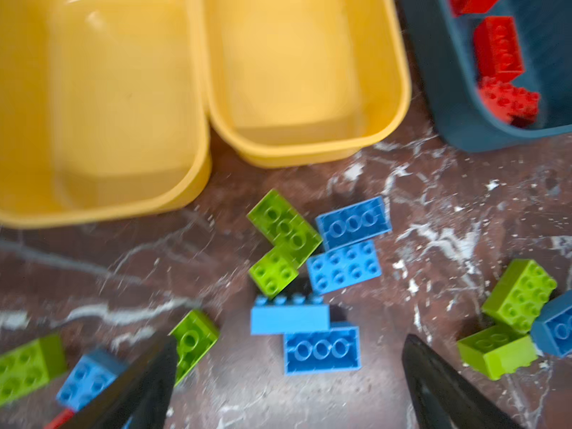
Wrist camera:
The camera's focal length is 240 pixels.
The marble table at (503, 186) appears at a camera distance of 26.4 centimetres.
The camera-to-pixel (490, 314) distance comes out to 23.4 centimetres.
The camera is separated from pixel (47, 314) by 21.1 centimetres.
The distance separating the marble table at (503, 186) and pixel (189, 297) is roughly 34.8 centimetres.
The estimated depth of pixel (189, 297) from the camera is 22.2 centimetres.
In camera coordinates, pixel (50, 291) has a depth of 21.4 centimetres.
